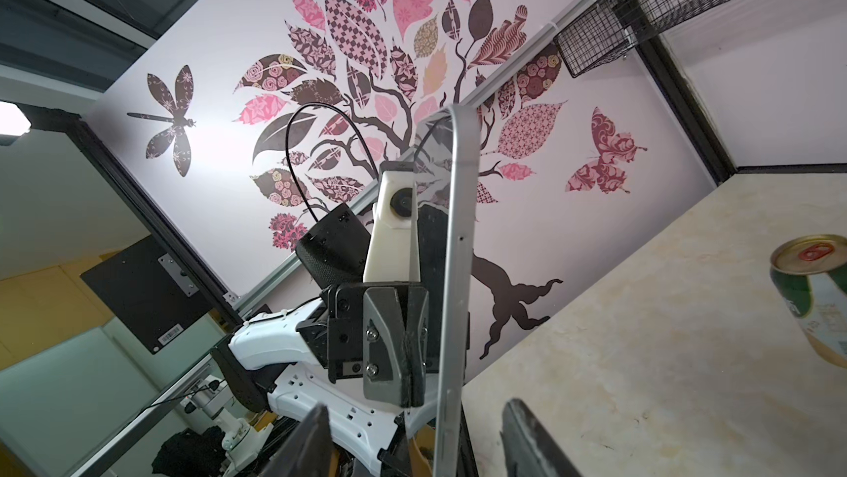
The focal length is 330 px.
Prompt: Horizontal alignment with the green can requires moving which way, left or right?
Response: right

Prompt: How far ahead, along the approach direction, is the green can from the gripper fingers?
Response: 20.7 cm

